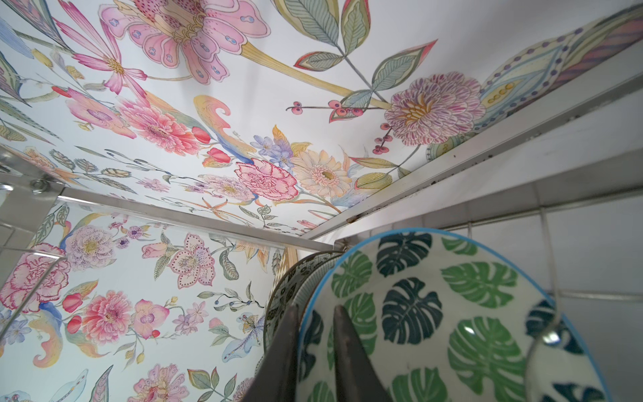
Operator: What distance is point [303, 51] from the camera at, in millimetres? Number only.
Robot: 202
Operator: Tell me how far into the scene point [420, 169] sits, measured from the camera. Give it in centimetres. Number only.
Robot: 29.2
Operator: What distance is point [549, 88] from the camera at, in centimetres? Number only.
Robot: 17.7
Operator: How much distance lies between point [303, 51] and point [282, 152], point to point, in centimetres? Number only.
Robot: 16.4
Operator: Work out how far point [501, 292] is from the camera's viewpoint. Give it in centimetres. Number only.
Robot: 11.0
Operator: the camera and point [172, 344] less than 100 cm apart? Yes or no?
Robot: Yes.
